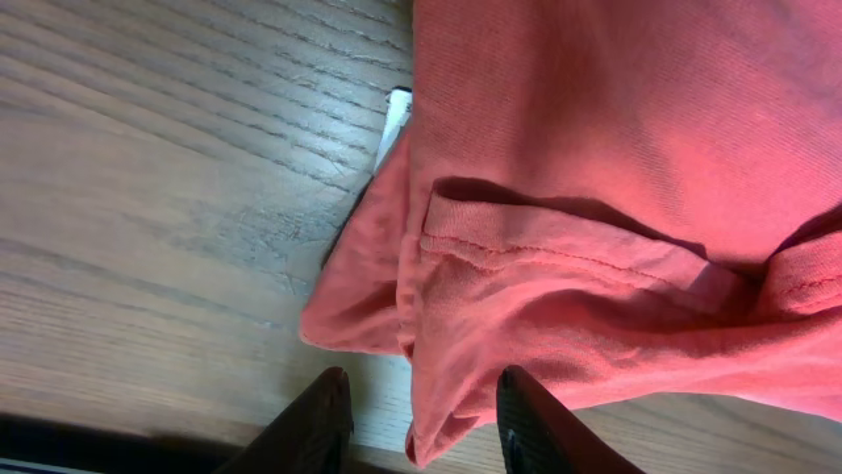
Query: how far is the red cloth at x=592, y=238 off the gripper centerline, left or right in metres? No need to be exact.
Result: 0.06 right
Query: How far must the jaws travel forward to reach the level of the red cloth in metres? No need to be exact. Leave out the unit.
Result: 0.06
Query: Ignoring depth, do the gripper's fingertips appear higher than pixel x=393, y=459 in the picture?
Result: yes
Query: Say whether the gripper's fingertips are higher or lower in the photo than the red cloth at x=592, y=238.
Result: lower
